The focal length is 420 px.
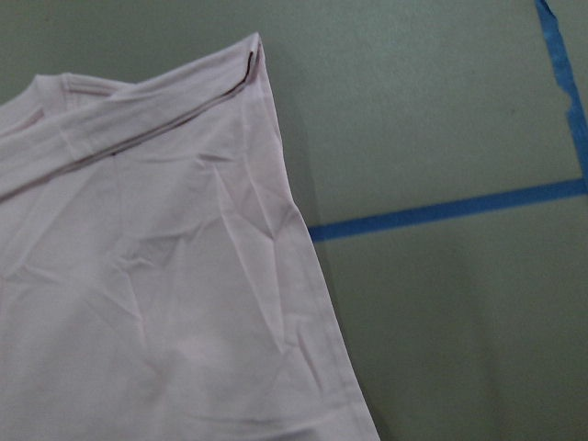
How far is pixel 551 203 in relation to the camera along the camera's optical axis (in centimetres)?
24.1

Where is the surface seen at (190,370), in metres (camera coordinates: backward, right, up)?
(-0.249, -0.061, -0.089)

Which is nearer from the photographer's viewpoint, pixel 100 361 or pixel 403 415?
pixel 403 415

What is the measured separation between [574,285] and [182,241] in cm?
22.5

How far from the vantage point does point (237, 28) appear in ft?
0.909

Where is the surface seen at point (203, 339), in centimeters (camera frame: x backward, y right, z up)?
(-25.1, -5.4, -7.1)

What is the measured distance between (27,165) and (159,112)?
0.316 ft

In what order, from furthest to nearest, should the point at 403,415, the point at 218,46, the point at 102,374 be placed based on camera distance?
the point at 218,46 > the point at 102,374 > the point at 403,415

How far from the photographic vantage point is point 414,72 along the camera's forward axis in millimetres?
261

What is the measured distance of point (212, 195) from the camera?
0.854 ft

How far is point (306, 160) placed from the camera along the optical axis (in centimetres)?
26.0

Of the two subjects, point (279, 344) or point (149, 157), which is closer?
point (279, 344)

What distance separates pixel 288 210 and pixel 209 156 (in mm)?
61

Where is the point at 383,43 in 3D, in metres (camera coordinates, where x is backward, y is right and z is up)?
(-0.266, 0.055, 0.110)

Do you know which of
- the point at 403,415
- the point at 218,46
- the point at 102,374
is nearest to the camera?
the point at 403,415

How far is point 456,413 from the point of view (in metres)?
0.231

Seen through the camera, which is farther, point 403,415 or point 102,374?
point 102,374

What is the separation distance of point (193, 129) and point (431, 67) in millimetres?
152

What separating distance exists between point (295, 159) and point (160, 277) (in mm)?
109

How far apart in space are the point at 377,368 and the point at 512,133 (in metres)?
0.157

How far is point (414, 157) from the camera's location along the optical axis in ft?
0.832

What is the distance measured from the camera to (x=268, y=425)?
241 millimetres

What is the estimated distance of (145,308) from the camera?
258 millimetres
